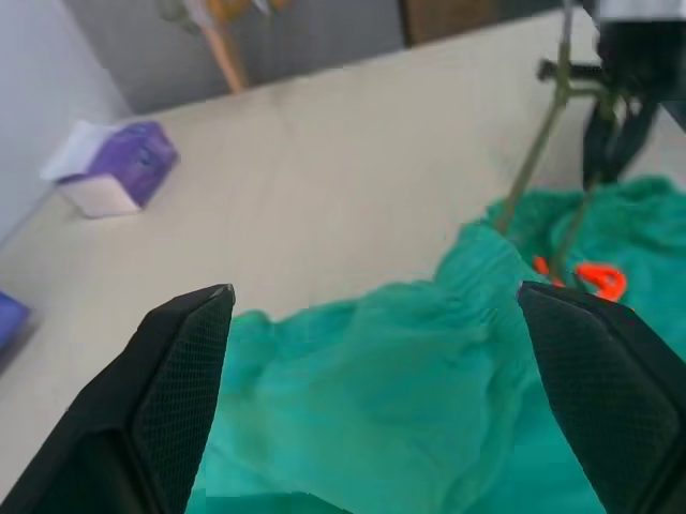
Q: Please report the distance between the lens and the spot at pixel x=503, y=225.
A: 0.311 metres
Q: Please report the distance between the lens and the spot at pixel x=611, y=42.
A: 0.236 metres
Q: Please report the distance between the lens and the spot at pixel x=20, y=213.
A: 0.618 metres
Q: Please report the distance between the lens and the spot at pixel x=560, y=375.
A: 0.086 metres
Q: Please report the distance between the lens and the spot at pixel x=590, y=419.
A: 0.075 metres
Q: Please report the distance between the lens and the spot at pixel x=179, y=333.
A: 0.072 metres
Q: Let me know the depth of the spot at pixel x=140, y=390.
A: 0.060 metres
